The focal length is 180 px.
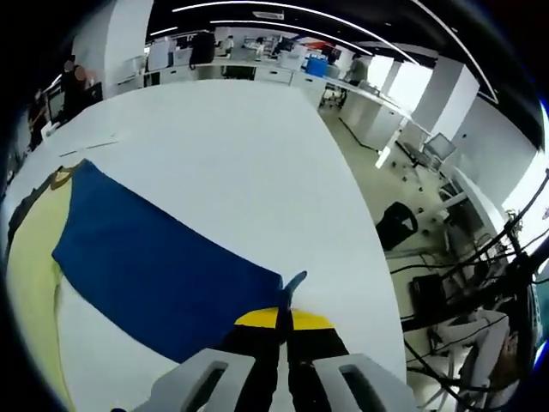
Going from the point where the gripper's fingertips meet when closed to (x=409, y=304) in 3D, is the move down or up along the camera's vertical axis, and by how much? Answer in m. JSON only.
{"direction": "down", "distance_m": 0.536}

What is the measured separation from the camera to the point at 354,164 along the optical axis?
6.209 ft

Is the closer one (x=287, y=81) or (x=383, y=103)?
(x=287, y=81)

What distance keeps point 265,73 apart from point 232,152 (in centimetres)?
196.8

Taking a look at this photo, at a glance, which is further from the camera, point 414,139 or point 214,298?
point 414,139

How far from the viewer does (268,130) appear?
328 mm

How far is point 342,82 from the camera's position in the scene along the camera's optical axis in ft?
6.681

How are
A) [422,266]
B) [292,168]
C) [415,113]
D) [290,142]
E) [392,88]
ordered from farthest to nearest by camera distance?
1. [392,88]
2. [415,113]
3. [422,266]
4. [290,142]
5. [292,168]

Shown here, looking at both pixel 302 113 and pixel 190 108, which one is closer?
pixel 190 108

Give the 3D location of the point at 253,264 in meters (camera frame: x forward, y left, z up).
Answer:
(0.160, 0.026, -0.038)

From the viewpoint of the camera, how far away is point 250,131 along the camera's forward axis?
0.313 metres

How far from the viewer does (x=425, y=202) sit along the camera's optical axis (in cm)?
186.6

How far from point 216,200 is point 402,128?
3.199 meters

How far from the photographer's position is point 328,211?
223 mm

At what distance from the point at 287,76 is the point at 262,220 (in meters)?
2.107

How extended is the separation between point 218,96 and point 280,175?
0.431m

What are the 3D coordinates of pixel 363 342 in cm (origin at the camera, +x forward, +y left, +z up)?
(13.2, -7.7, -11.2)

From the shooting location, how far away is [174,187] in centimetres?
19.6

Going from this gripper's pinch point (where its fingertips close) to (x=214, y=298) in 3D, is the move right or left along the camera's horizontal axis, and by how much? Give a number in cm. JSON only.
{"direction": "left", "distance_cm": 6.4}

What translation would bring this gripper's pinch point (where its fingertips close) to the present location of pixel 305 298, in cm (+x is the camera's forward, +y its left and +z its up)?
(2.4, -1.0, -1.2)

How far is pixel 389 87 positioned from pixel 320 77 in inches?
130.32

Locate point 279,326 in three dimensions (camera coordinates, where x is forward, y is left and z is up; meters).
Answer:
(0.091, 0.001, -0.058)

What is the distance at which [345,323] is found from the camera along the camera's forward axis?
0.143 metres

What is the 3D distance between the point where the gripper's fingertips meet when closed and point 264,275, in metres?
0.039

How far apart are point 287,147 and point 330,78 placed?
2629 mm

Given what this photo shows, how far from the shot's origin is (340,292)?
0.161 metres

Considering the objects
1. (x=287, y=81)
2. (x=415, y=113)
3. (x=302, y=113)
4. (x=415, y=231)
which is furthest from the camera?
(x=415, y=113)
